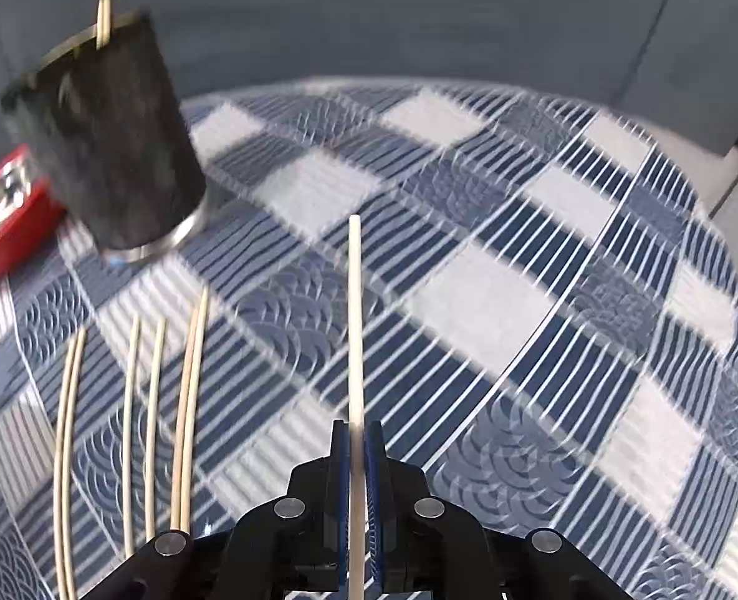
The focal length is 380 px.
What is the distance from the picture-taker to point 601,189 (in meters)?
0.294

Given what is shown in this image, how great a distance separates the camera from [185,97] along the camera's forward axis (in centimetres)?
36.6

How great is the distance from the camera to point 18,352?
20.8 centimetres

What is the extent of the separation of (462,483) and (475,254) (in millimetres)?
146

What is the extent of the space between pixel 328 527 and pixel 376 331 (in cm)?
15.0

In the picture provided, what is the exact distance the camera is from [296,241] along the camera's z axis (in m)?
0.254

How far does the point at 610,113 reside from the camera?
35.9 cm

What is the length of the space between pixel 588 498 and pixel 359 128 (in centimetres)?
33.3

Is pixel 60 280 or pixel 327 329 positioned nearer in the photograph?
pixel 327 329

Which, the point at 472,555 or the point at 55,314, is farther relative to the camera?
the point at 55,314

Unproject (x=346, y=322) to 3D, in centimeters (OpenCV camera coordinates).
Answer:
(-1.3, 1.3, 22.0)

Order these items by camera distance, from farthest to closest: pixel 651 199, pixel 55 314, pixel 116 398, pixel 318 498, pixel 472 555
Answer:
pixel 651 199 → pixel 55 314 → pixel 116 398 → pixel 318 498 → pixel 472 555

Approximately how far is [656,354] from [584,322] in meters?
0.064

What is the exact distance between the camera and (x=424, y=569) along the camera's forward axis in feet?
0.199

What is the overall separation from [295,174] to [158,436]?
0.707ft

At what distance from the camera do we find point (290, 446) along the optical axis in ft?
0.598

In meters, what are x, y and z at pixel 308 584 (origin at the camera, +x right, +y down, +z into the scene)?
(-0.012, 0.057, 0.061)

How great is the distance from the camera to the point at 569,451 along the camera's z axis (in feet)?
0.585

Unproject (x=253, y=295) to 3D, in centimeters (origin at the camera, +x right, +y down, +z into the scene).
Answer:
(-7.1, -0.4, 23.1)

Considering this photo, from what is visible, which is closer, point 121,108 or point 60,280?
point 121,108

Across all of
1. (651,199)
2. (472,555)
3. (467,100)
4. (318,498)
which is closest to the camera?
(472,555)

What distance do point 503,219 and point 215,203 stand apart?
0.218 meters

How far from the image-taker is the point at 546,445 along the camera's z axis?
0.592ft
